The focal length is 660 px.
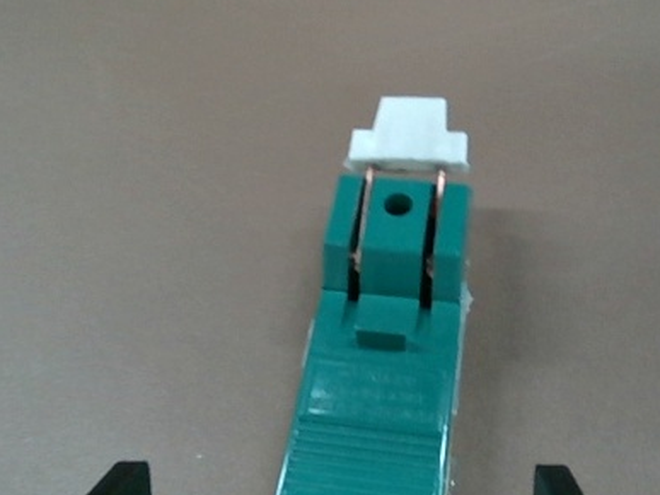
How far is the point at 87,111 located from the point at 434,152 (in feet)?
0.593

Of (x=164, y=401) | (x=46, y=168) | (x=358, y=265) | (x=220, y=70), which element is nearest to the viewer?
(x=358, y=265)

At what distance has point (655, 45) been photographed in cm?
29.4

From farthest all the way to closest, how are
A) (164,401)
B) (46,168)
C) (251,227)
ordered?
(46,168) > (251,227) > (164,401)

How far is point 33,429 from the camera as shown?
22.3 cm

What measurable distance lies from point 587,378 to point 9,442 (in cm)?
18.9

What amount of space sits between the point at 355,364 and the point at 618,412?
0.086 metres

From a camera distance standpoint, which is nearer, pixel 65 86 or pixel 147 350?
pixel 147 350

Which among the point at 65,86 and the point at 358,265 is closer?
the point at 358,265

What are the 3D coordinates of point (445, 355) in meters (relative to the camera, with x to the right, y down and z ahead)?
(0.033, 0.031, 0.186)

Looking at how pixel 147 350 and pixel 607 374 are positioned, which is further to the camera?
pixel 147 350

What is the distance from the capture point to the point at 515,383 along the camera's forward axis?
0.210 meters

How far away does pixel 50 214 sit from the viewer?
0.912 feet

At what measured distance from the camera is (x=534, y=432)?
7.88 inches

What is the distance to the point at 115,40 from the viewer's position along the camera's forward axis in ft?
1.122

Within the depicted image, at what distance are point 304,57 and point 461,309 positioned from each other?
0.172 meters

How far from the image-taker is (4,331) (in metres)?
0.247

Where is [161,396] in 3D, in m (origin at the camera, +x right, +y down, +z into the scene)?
(-0.056, 0.050, 0.225)

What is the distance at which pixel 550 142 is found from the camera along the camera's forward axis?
26.8cm

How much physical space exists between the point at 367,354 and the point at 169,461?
0.074 m

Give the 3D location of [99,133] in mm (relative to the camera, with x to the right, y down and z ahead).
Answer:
(-102, -50, 303)

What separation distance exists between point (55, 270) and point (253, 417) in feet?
0.337

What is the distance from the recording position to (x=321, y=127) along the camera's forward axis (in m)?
0.289
